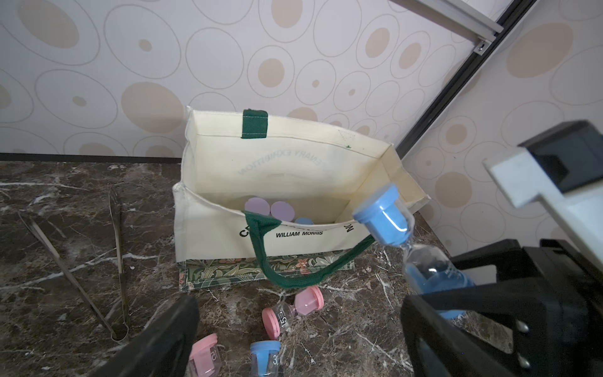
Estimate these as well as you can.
camera-to-cream bag at x=293, y=164 distance - 38.5 cm
the surface at x=455, y=173 z distance from camera - 64.8 cm
which farther the surface at x=295, y=317 or the surface at x=87, y=334 - the surface at x=295, y=317
depth of the surface at x=48, y=41 - 31.2 cm
camera proximity the surface at x=466, y=291 vs the surface at x=252, y=301 - the surface at x=466, y=291
the surface at x=497, y=80 distance from viewpoint - 55.3 cm
